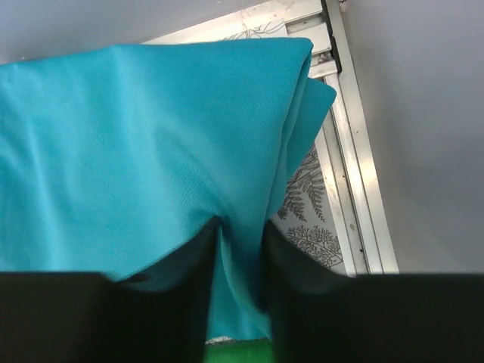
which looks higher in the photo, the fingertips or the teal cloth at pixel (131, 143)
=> In the photo, the teal cloth at pixel (131, 143) appears higher than the fingertips.
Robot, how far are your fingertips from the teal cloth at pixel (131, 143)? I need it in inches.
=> Close to 3.6 in.
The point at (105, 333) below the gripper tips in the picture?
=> Yes.
